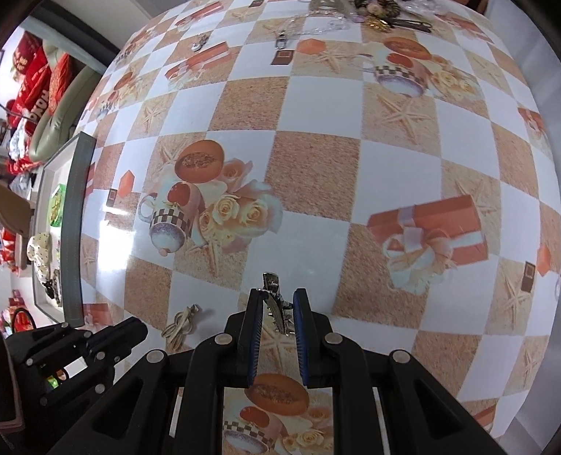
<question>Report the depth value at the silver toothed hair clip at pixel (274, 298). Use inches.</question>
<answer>~4.8 inches.</answer>
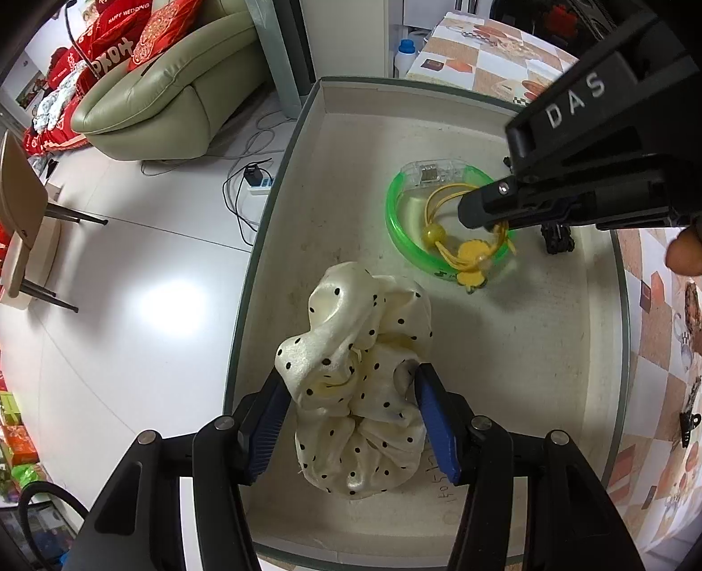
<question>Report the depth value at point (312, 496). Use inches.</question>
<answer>~4.4 inches.</answer>
